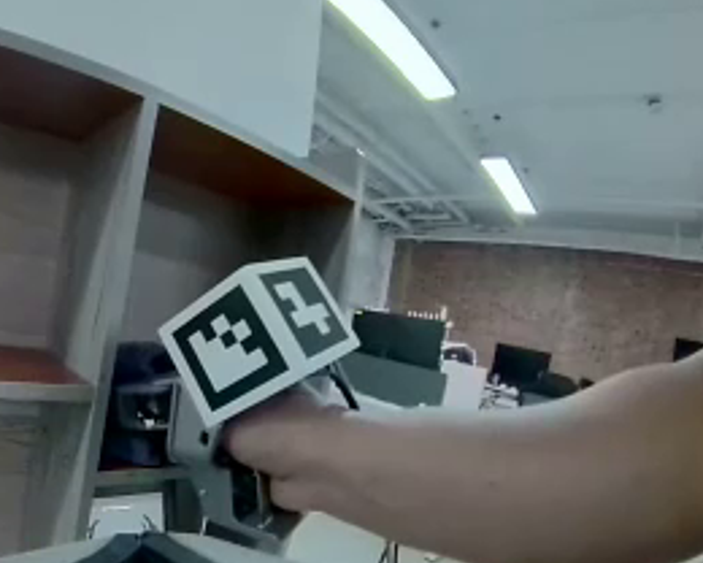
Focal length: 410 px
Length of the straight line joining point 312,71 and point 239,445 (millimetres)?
It comes to 586 mm.

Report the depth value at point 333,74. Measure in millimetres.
Somewhere near 3070 mm.

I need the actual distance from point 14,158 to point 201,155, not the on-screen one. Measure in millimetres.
Best guess: 169 mm.

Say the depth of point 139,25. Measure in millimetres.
Roughly 376 mm.

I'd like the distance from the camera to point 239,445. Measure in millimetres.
214 mm or so.

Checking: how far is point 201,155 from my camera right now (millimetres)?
About 352 mm from the camera.

